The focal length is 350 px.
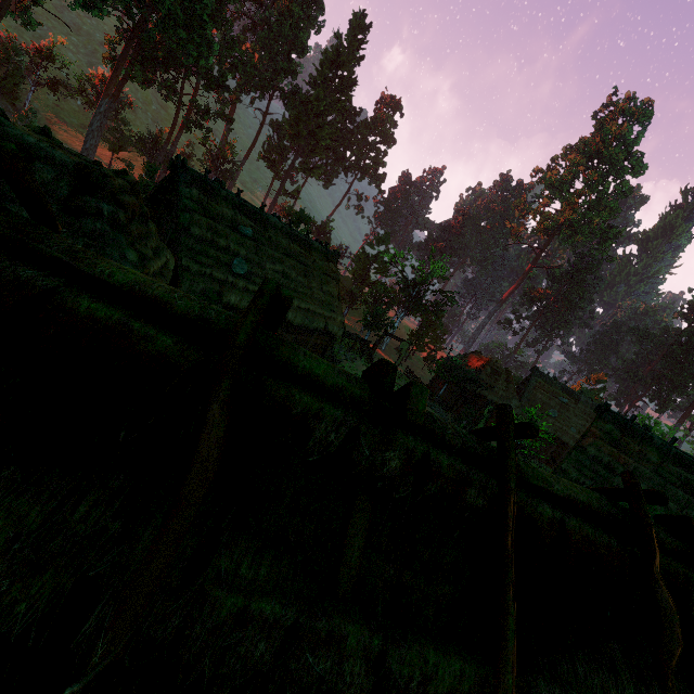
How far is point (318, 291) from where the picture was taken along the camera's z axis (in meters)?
23.3

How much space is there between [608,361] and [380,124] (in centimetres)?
6233

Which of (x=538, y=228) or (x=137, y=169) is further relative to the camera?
(x=538, y=228)

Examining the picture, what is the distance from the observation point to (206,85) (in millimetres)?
37719

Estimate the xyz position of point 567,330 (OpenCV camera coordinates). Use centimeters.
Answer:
(4305, -328, 6769)

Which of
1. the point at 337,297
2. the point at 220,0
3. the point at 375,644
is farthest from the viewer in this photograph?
the point at 220,0

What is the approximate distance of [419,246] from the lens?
69.4m

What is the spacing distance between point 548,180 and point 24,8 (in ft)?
230

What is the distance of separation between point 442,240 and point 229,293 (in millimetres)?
59135

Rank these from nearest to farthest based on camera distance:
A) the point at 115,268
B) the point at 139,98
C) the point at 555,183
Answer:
the point at 115,268 < the point at 139,98 < the point at 555,183

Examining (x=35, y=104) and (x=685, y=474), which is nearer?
(x=685, y=474)

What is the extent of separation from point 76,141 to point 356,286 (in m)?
39.8

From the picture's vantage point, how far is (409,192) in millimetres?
70438

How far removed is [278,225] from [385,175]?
164 feet

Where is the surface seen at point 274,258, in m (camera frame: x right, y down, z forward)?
(-4.29, -5.26, 20.66)

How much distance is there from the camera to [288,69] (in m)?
46.8

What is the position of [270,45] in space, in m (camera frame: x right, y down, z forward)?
(-10.30, -40.69, 46.75)

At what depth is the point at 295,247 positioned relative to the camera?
882 inches

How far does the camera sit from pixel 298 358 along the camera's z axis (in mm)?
2518

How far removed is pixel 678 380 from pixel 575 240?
29.0 metres

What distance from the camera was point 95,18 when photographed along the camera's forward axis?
5981 centimetres

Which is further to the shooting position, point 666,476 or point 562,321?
point 562,321

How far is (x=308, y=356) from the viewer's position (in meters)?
2.68
